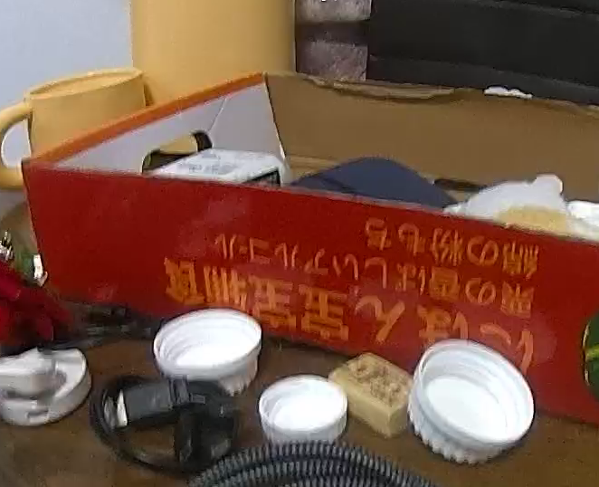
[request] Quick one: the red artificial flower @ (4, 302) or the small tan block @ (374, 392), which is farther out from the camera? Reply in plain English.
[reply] I'd go with the red artificial flower.
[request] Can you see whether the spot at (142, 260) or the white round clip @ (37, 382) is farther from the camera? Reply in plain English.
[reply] The spot at (142, 260), by depth.
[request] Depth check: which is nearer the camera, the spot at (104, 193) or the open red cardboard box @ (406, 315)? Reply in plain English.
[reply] That would be the open red cardboard box @ (406, 315).
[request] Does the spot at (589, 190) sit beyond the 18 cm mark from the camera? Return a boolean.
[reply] True
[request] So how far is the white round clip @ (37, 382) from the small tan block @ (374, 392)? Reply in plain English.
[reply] Approximately 12.3 cm.
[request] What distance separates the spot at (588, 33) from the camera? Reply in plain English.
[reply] 50.3 cm.
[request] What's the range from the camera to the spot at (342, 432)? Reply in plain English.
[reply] 22.0 cm, roughly.
